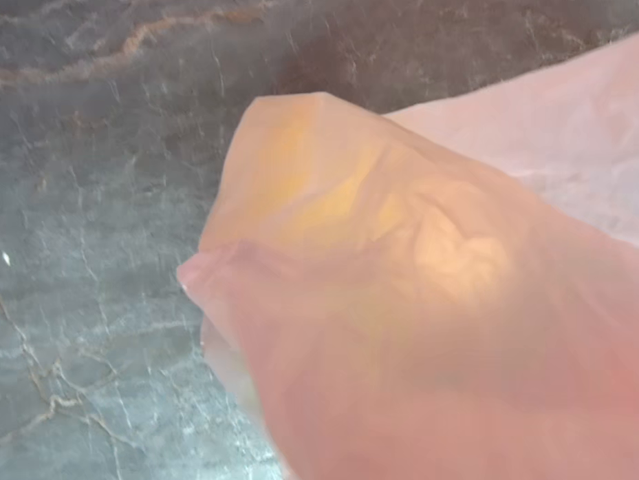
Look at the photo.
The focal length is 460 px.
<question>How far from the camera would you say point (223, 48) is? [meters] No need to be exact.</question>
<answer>0.27 m</answer>
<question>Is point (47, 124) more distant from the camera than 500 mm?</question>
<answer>no</answer>
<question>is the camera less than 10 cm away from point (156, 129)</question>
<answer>no</answer>
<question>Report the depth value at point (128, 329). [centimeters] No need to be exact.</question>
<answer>26 cm</answer>
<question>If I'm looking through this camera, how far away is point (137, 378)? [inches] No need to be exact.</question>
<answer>10 in</answer>
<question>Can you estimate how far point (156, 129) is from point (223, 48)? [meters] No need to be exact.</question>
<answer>0.06 m</answer>
